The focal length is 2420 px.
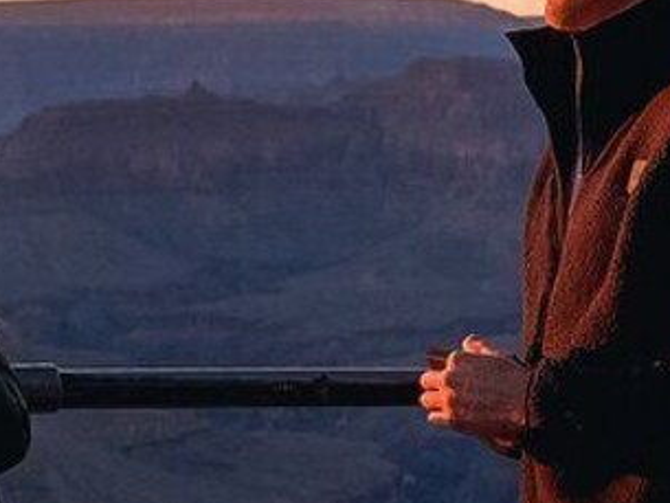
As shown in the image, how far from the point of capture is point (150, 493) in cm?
6353

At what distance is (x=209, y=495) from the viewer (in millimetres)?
64989

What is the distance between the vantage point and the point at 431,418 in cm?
259

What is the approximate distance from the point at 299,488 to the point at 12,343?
10254mm

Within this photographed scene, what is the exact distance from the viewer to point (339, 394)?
3262mm

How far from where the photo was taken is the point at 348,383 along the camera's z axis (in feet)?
10.7

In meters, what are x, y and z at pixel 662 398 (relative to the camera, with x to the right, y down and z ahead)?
(0.32, 0.15, 2.42)

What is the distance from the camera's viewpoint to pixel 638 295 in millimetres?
2504

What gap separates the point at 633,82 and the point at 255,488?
63.9m

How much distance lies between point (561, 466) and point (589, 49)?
0.45 m

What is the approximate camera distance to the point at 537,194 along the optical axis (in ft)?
9.12

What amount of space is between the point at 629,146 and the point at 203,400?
2.88 ft

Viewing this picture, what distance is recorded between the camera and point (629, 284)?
2503mm

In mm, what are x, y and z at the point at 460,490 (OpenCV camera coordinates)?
(3695, 7076, 71938)

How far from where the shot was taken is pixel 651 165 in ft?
8.15

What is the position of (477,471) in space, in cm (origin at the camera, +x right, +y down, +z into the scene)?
(431, 664, 7358)

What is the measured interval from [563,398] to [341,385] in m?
0.83

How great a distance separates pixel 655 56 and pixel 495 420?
1.40 feet
